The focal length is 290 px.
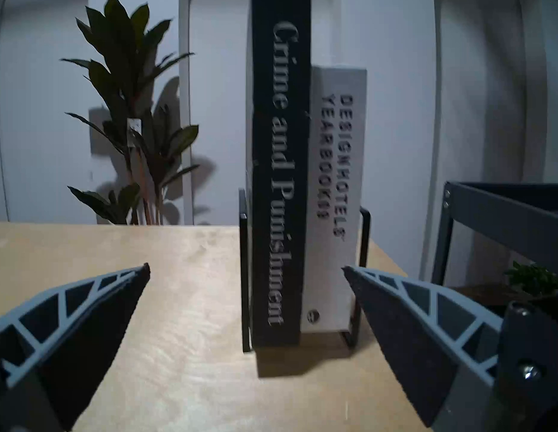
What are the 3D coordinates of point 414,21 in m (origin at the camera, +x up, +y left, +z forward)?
(0.957, -0.696, 1.309)

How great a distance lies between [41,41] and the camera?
4.429 feet

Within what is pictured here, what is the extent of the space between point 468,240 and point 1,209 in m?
3.021

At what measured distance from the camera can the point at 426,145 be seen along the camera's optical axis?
1473mm

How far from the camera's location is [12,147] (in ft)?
4.918

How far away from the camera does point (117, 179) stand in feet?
4.661

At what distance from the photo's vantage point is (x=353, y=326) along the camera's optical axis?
11.47 inches

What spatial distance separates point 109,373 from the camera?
0.241 metres

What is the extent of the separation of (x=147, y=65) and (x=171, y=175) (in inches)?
22.01

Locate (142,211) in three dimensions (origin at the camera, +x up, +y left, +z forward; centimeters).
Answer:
(1.7, 69.7, 143.3)

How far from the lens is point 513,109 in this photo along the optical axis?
163.4 centimetres

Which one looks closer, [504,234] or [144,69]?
[504,234]

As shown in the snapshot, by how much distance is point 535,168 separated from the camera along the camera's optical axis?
5.271 feet

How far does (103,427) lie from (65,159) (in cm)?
184.3

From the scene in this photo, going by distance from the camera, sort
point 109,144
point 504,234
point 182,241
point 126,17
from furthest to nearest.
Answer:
1. point 109,144
2. point 126,17
3. point 182,241
4. point 504,234

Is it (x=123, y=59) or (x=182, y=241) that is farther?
(x=123, y=59)

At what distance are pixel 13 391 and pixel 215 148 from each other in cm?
163.9

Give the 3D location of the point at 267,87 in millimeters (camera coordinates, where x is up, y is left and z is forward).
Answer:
(85, 6, 186)

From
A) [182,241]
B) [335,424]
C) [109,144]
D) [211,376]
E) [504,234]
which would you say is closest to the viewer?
[335,424]

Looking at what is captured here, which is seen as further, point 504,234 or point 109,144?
point 109,144

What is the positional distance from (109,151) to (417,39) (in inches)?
65.81

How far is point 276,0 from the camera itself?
0.171 m

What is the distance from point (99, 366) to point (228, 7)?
5.856ft
